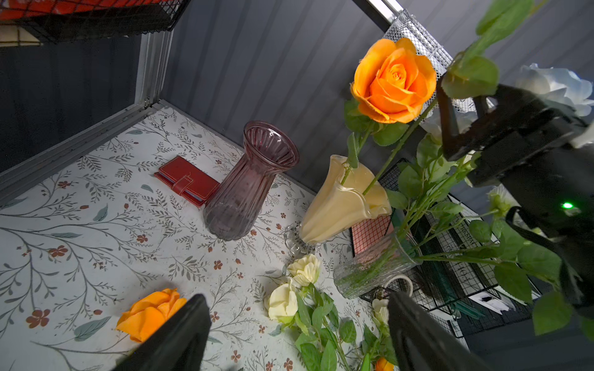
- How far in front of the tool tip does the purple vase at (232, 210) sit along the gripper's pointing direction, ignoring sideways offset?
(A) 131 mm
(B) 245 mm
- B
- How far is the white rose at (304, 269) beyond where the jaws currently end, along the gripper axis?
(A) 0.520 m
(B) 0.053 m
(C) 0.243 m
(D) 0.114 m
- C
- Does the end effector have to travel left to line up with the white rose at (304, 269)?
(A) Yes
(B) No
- B
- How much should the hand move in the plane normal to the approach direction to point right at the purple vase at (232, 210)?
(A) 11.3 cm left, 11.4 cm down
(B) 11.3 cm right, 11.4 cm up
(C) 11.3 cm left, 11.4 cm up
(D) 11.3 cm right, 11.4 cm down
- A
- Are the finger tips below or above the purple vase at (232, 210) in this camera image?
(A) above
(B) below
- B
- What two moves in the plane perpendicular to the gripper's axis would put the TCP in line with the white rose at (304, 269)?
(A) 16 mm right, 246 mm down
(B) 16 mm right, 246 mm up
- A
